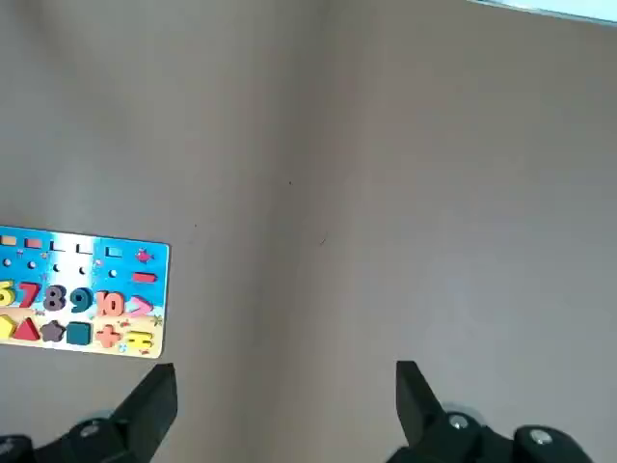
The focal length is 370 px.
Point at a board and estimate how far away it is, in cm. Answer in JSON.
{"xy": [84, 293], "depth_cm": 55.7}
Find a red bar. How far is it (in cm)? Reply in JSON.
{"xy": [138, 277], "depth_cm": 56.1}
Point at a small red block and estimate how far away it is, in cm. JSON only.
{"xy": [26, 332], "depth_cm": 56.4}
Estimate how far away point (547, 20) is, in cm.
54.8
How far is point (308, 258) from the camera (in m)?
0.57
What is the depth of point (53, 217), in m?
0.56
